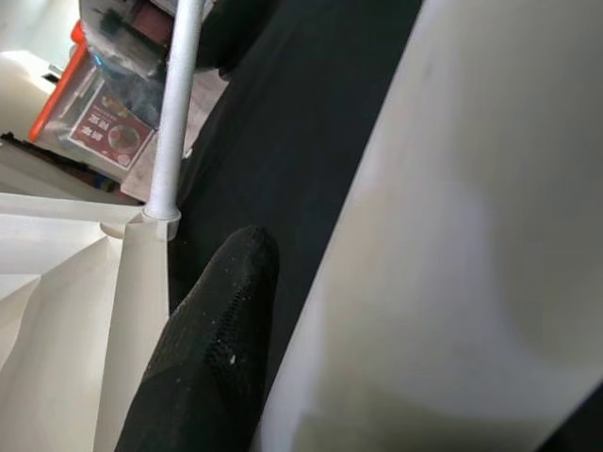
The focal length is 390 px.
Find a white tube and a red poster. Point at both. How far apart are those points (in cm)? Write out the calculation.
White tube: pixel (160, 207), depth: about 59.1 cm
Red poster: pixel (107, 131), depth: about 113.5 cm
Difference in the image plane: about 43.4 cm
Depth difference = 113.5 - 59.1 = 54.4 cm
Total distance = sqrt(difference in the image plane^2 + depth difference^2) = sqrt(43.4^2 + 54.4^2) = 69.6 cm
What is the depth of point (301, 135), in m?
0.40
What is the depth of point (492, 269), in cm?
7.0
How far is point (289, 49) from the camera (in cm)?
57.1
